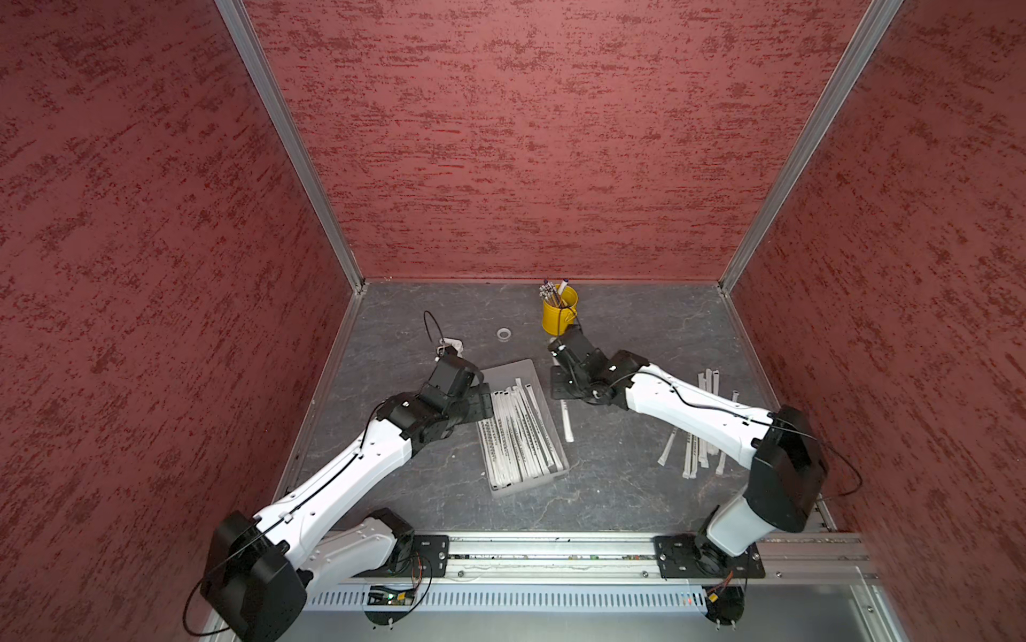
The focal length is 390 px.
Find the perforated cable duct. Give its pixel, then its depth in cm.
(347, 601), 71.4 cm
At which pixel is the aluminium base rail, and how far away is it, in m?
(792, 556), 0.773 m
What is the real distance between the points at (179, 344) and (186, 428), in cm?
14.1
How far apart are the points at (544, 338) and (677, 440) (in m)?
0.424
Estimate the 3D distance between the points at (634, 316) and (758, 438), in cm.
71.3
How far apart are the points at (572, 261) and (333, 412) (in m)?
0.787
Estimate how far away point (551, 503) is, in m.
0.821
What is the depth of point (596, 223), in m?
1.098
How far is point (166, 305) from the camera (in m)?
0.606
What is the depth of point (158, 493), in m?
0.596
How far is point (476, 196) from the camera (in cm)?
102.6
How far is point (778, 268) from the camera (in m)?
1.037
